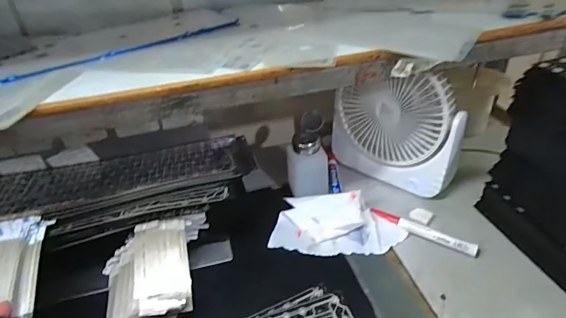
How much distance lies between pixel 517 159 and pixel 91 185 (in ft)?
1.814

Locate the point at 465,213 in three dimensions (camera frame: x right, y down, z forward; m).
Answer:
(0.256, 0.076, 0.539)

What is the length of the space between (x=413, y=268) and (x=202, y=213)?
0.901ft

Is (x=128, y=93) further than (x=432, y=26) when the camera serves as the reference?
No

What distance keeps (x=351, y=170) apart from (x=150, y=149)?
12.96 inches

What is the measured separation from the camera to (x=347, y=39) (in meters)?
0.441

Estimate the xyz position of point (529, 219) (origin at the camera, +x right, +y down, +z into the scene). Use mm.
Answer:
(305, 75, 475)

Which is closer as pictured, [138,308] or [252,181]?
[138,308]

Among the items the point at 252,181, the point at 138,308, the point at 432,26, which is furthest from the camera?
the point at 252,181

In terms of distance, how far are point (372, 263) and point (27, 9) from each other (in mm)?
614

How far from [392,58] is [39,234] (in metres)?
0.440

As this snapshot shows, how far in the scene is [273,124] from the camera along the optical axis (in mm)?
770

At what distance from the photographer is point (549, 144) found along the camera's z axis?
43.5 centimetres

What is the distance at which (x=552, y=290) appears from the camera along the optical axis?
0.430m

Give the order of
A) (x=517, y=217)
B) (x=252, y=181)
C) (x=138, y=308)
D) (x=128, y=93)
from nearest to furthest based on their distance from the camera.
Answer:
1. (x=128, y=93)
2. (x=138, y=308)
3. (x=517, y=217)
4. (x=252, y=181)

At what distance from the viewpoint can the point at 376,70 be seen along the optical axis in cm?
41.2

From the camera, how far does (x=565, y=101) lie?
40.7 cm

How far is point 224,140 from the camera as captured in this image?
1.898 ft

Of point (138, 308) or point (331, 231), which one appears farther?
point (331, 231)

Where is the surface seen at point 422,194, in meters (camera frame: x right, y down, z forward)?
(0.209, 0.053, 0.572)

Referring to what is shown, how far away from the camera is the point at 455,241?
1.600 ft

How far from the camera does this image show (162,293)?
0.415 m

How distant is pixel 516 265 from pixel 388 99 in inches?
10.32
